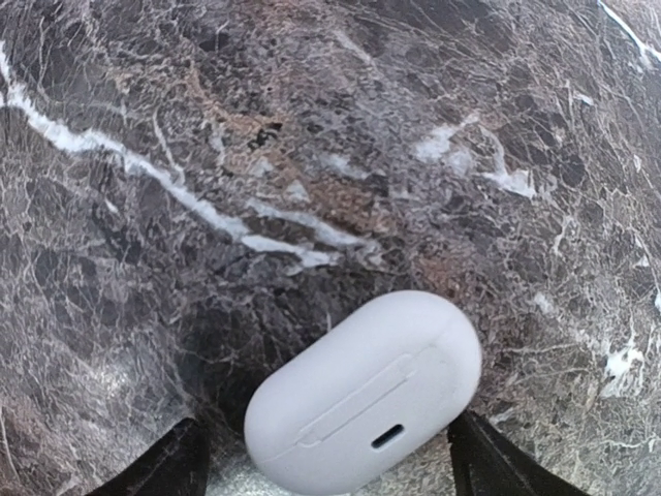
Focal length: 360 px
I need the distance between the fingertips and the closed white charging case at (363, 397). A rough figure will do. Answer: about 0.03m
